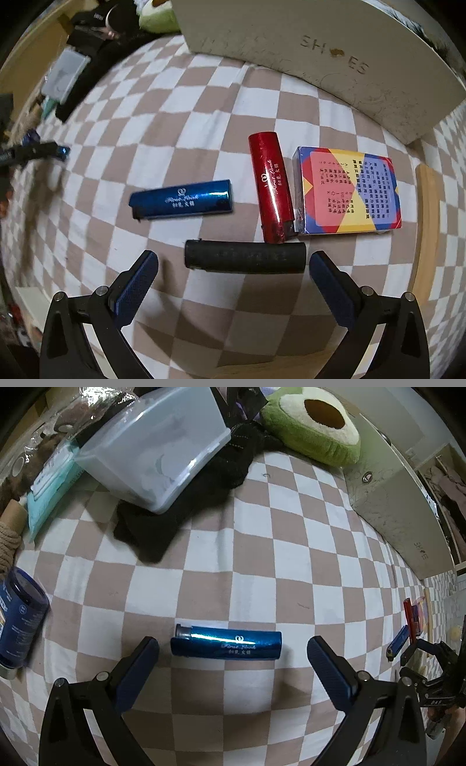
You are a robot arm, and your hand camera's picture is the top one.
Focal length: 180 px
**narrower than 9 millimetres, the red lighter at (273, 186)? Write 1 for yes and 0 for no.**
0

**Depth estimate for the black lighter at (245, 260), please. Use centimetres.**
11 centimetres

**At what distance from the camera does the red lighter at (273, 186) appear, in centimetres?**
12 centimetres

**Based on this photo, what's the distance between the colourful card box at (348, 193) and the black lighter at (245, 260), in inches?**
3 inches

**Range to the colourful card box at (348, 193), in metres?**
0.10 metres

